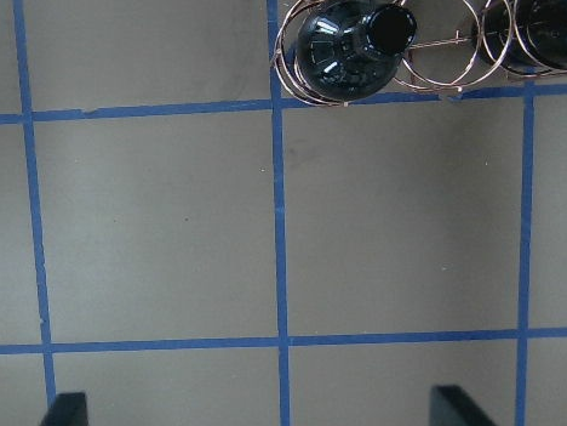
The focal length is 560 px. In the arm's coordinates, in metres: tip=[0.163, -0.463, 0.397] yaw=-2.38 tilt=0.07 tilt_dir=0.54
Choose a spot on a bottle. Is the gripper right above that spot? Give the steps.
Bottle: pixel (341, 37)
Where the gripper would land: (252, 221)
Gap right in the picture ≈ 0.058 m
Gap up in the picture ≈ 0.142 m
Picture right, in the arm's axes = (cos(yaw), sin(yaw)) = (cos(-2.38), sin(-2.38)) = (-0.724, -0.690)
Picture up, in the arm's axes = (-sin(yaw), cos(yaw)) = (0.690, -0.724)
Move = gap right × picture right + gap up × picture up = 0.058 × (-0.724, -0.690) + 0.142 × (0.690, -0.724) = (0.056, -0.143) m
Target = tip + move = (0.163, -0.463) + (0.056, -0.143) = (0.219, -0.606) m
Distance to move = √(0.056² + (-0.143)²) = 0.154 m
Lined up (within 0.02 m)? 0.154 ≥ 0.02, so no
